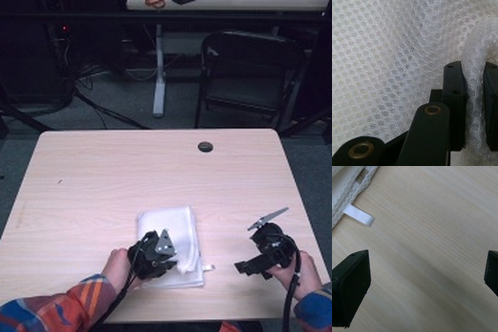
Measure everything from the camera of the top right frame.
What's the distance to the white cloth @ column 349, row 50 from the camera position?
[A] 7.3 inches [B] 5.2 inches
B
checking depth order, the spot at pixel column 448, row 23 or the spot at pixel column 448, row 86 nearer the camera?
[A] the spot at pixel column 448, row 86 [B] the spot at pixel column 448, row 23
A
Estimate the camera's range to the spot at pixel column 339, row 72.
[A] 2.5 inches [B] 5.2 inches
B
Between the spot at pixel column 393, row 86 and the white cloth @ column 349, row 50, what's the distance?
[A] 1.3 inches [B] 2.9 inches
A
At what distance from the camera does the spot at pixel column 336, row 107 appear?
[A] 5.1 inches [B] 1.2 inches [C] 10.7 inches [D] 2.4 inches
A
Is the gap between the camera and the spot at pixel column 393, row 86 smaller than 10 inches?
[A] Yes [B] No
A
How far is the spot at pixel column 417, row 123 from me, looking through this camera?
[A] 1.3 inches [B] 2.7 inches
B
